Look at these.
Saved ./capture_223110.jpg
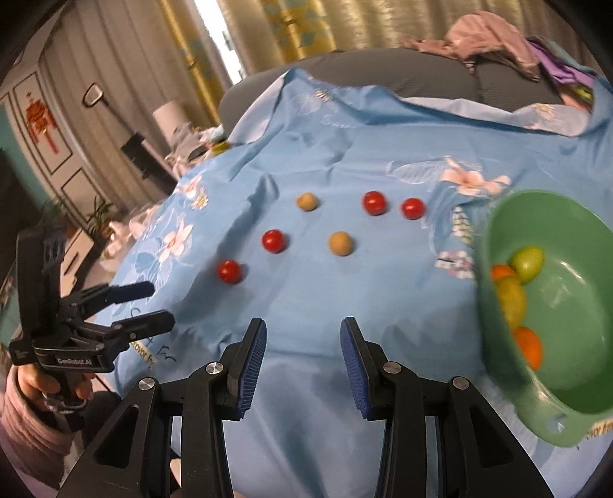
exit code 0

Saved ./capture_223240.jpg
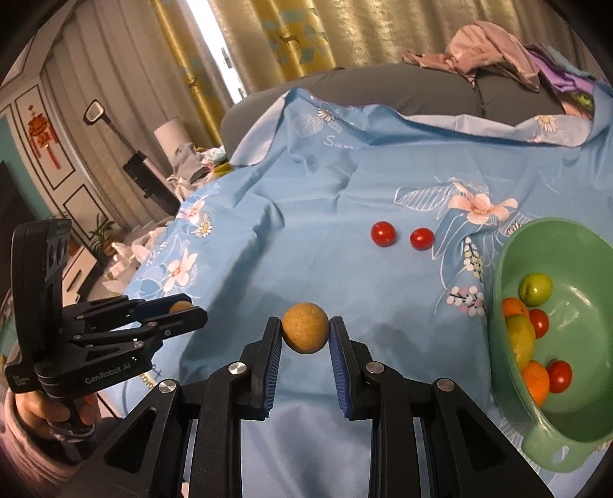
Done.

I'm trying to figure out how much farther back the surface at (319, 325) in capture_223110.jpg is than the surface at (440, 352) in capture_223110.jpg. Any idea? The surface at (319, 325) in capture_223110.jpg sits 7 cm further back.
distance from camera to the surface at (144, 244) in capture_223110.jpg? The surface at (144, 244) in capture_223110.jpg sits about 41 cm away.
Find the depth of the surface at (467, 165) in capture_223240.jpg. It's roughly 33 cm from the lens.
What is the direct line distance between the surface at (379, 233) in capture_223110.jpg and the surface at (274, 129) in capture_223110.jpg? My estimate is 45 cm.
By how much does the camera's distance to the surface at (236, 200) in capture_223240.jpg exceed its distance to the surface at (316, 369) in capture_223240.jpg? The gap is 27 cm.
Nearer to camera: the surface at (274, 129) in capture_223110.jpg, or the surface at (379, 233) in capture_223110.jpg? The surface at (379, 233) in capture_223110.jpg, it seems.
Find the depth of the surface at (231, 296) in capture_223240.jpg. Looks like 28 cm.
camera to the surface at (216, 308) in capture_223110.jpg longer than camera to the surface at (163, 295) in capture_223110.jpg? No.
